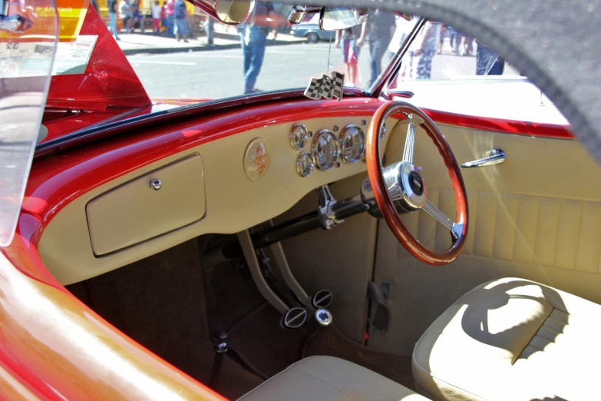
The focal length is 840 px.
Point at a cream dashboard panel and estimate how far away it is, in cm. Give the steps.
Location: (219, 200)
Endpoints: (41, 255), (394, 123)
Span in pixels = √((394 − 41)² + (255 − 123)²) = 377 px
True span ≈ 95.4 cm
Distance = focal length × true span ÷ span in pixels = 840 × 95.4 ÷ 377 = 212.6 cm
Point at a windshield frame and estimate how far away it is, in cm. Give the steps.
Location: (218, 103)
Endpoints: (37, 146), (399, 66)
Span in pixels = √((399 − 37)² + (146 − 66)²) = 371 px
True span ≈ 92.8 cm
Distance = focal length × true span ÷ span in pixels = 840 × 92.8 ÷ 371 = 210.1 cm
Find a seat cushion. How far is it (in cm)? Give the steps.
Location: (330, 384)
Endpoints: (242, 396), (424, 398)
Span in pixels = √((424 − 242)² + (398 − 396)²) = 182 px
True span ≈ 41.5 cm
Distance = focal length × true span ÷ span in pixels = 840 × 41.5 ÷ 182 = 191.5 cm
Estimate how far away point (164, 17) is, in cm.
200.9
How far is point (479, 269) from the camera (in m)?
2.510
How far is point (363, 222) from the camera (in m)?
2.662
